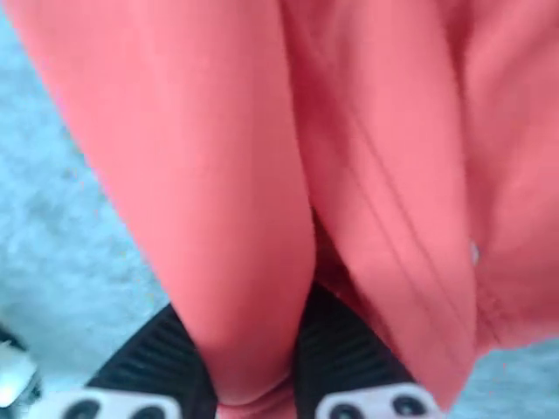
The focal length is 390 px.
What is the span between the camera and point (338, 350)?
9.2 cm

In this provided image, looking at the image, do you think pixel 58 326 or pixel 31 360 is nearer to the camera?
pixel 58 326

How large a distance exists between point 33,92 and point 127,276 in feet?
0.246

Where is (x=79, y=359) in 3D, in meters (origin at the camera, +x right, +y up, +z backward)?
(-0.113, -0.081, -0.214)

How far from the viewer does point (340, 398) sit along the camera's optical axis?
0.253ft

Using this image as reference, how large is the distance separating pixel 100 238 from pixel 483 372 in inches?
5.67

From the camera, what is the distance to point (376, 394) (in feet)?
0.258

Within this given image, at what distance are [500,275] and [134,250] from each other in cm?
12.3

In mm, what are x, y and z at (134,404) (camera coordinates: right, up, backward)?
(-29, -37, -75)

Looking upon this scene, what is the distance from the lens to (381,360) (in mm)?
88

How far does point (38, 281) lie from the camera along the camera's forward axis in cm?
18.2

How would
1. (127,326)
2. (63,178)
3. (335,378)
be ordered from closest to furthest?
(335,378), (63,178), (127,326)

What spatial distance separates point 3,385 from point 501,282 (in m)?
0.255

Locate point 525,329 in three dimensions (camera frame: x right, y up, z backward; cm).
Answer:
(6.6, -3.3, -11.0)

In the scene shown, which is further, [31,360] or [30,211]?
[31,360]

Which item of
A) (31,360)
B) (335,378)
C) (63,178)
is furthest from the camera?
(31,360)

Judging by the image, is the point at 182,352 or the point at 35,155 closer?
the point at 182,352

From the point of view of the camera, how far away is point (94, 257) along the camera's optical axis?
0.159 m

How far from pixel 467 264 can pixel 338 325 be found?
1.52 inches

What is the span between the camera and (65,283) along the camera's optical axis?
0.176 meters

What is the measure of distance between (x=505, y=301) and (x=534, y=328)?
0.011 metres

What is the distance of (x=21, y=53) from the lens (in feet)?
0.374

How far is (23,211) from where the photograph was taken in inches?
6.13
